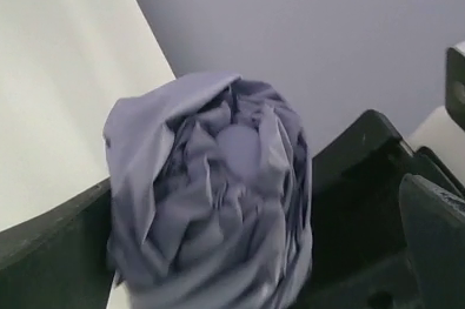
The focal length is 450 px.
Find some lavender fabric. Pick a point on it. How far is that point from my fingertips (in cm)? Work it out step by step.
Where the fingertips would meet: at (261, 182), depth ~ 14.9 cm
Lavender fabric: at (210, 156), depth ~ 12.8 cm
Ahead = object depth - fingertip depth = 12.8 - 14.9 = -2.1 cm
Right of the fingertips ~ -1.4 cm
Down from the fingertips ~ -1.0 cm
Distance = sqrt(ahead**2 + right**2 + down**2) = sqrt((-2.1)**2 + (-1.4)**2 + (-1.0)**2) = 2.7 cm
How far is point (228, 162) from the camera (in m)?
0.130
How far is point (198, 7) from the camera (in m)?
0.794
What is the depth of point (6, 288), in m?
0.078
